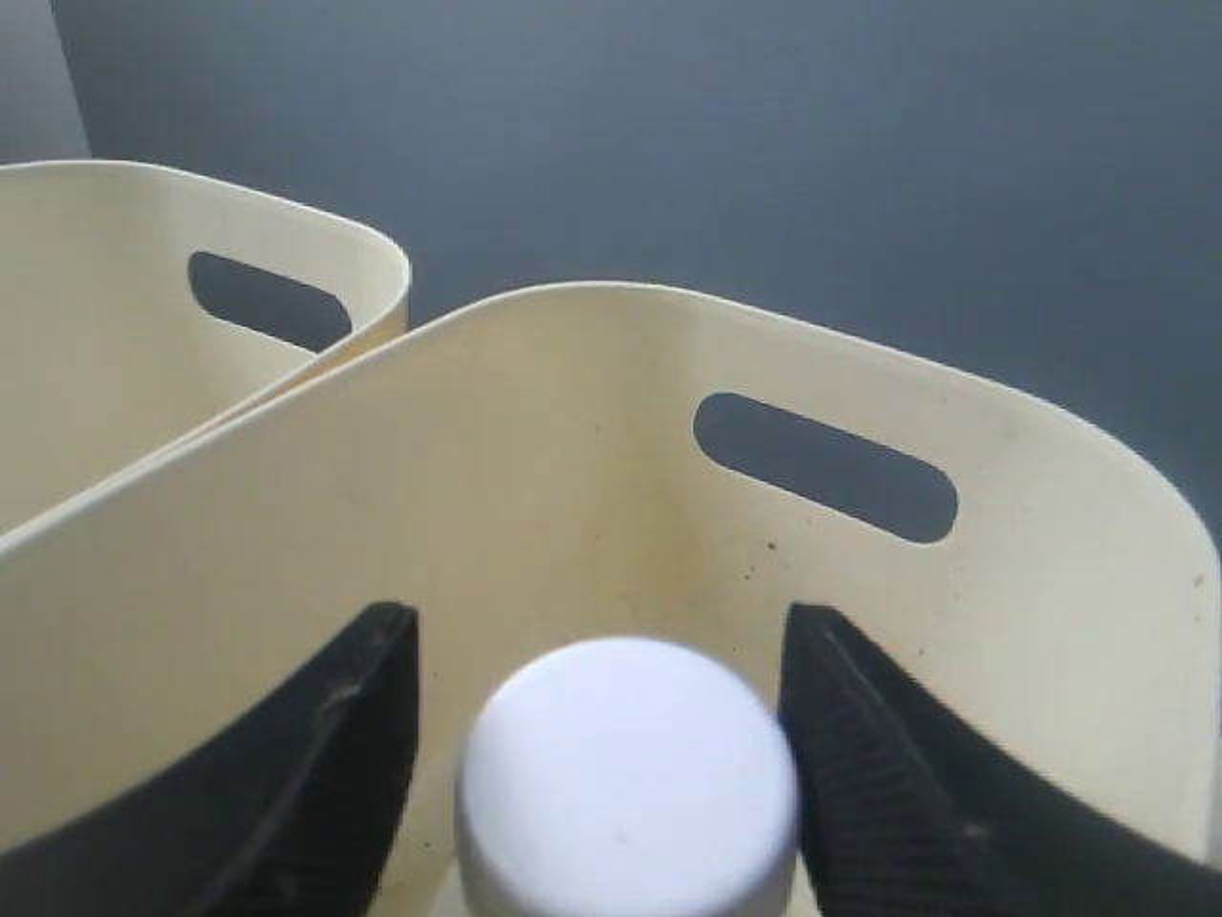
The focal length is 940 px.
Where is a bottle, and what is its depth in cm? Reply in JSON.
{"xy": [625, 788], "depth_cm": 10.4}
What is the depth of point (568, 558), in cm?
29.6
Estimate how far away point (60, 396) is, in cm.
35.2
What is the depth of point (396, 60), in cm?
70.6
